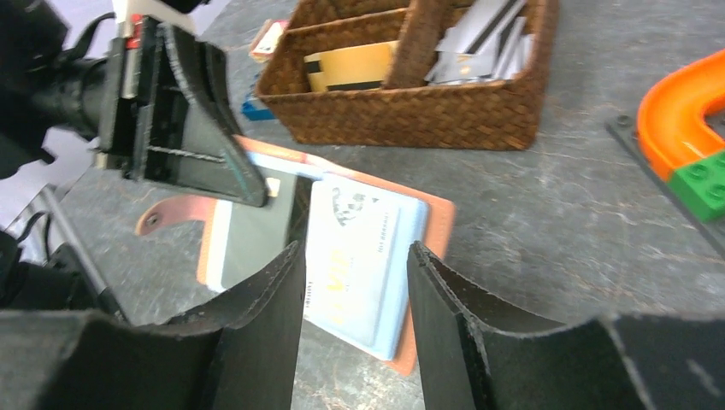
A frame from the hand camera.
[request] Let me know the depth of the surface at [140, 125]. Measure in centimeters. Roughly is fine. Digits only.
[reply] 23
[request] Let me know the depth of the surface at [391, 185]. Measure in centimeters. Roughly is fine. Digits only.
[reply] 20
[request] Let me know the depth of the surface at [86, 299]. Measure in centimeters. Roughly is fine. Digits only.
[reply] 46
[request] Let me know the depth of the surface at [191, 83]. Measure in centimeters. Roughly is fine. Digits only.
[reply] 23
